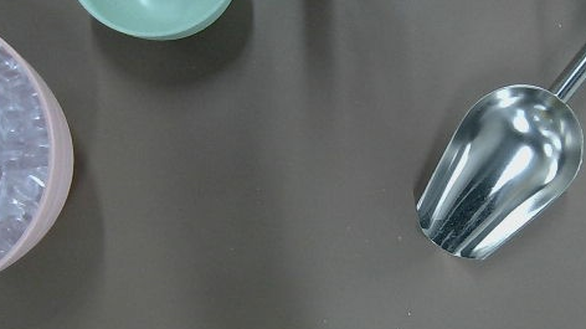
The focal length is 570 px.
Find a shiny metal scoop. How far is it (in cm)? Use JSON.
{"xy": [502, 178], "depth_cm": 45.7}
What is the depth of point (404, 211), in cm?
47.9
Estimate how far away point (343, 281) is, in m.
0.478
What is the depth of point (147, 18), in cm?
46.7
